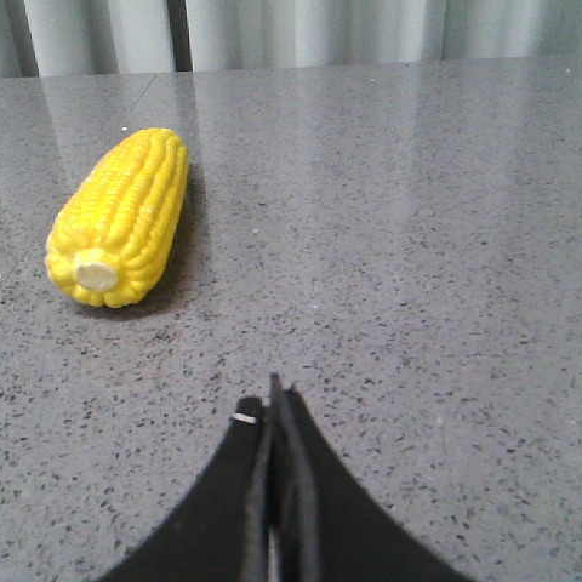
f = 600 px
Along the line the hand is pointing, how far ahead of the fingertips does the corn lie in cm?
13.2
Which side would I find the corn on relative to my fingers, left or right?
left
